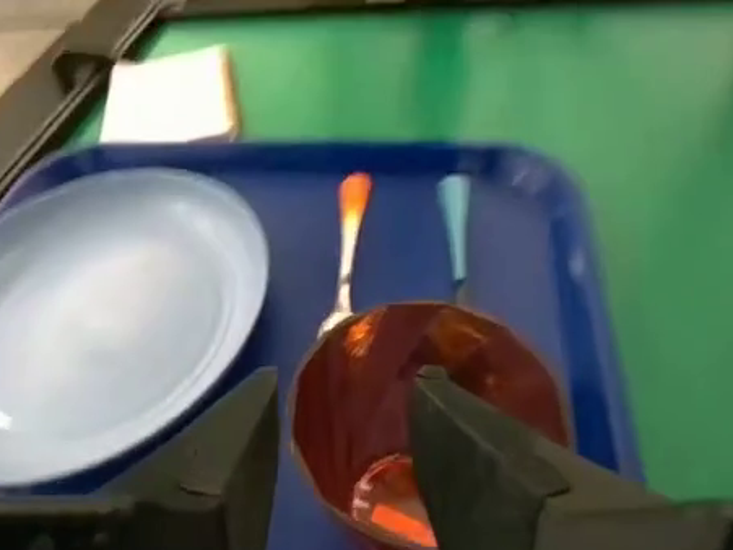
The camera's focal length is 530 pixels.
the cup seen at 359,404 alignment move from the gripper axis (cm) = 1.9 to the right and 7.1 down
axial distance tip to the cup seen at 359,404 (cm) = 11.1
